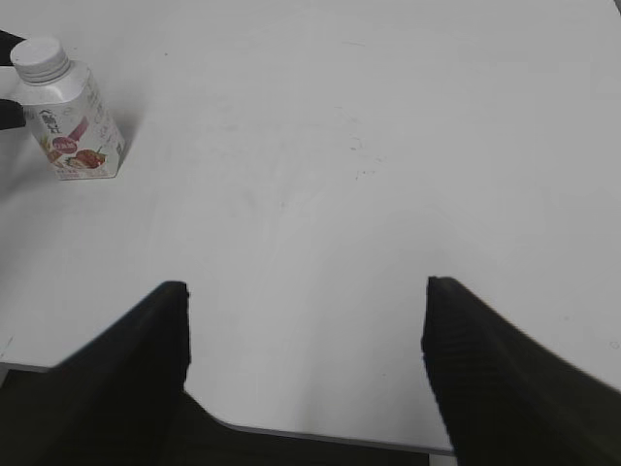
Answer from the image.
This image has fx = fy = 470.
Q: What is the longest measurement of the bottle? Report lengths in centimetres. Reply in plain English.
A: The estimated length of the bottle is 12.4 centimetres.
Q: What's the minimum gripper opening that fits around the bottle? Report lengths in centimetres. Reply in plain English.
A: The width of the bottle is 6.1 centimetres.
